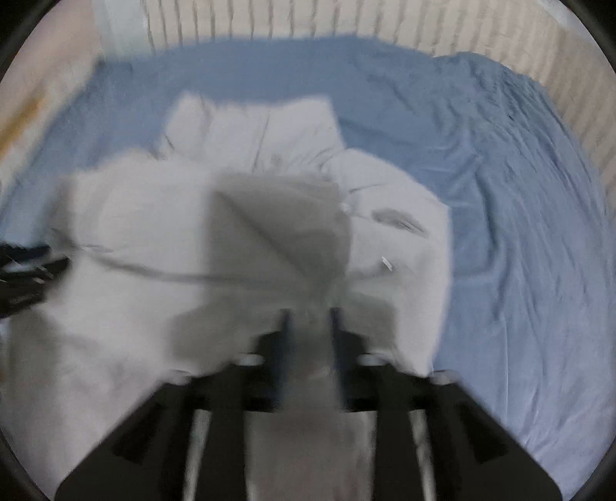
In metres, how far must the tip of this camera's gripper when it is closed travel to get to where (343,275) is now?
0.04

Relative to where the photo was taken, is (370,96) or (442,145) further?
(370,96)

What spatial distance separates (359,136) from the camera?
28.5 centimetres

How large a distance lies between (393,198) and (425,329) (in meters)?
0.10

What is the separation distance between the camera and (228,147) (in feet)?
0.68

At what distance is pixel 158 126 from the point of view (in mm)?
311

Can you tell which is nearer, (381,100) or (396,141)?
(396,141)

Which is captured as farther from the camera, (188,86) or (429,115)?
(188,86)

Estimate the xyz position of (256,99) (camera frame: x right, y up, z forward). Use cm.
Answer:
(-8.9, 26.4, 33.8)

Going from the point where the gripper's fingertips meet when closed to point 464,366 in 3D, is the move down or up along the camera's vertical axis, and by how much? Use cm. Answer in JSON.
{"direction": "down", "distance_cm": 6.4}

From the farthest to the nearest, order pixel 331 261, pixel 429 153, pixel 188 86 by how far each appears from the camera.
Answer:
1. pixel 188 86
2. pixel 429 153
3. pixel 331 261

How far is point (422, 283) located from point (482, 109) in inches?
21.67

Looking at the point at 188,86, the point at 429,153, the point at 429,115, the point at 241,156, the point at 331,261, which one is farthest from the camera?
the point at 188,86

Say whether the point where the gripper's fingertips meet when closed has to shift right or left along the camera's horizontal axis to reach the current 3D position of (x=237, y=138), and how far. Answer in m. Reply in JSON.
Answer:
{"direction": "left", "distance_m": 0.072}

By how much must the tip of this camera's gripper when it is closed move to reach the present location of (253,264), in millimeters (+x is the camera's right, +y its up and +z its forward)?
(-34, 29, 12)

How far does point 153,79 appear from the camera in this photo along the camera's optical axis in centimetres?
44.3

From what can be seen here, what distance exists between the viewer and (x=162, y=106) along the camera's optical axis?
34.8 centimetres

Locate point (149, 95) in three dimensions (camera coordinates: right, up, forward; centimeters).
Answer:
(-38.9, 38.5, 38.5)

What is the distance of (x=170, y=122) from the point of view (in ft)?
0.70

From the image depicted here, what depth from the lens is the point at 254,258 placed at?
0.14m

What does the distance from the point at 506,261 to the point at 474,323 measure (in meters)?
0.09

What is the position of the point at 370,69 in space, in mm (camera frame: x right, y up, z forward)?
(147, 429, 418)

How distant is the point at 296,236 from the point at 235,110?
177 millimetres

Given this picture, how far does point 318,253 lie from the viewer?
14.8 centimetres

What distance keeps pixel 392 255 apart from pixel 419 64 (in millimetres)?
699

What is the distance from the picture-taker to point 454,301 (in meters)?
0.19

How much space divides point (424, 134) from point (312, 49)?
45.1 centimetres
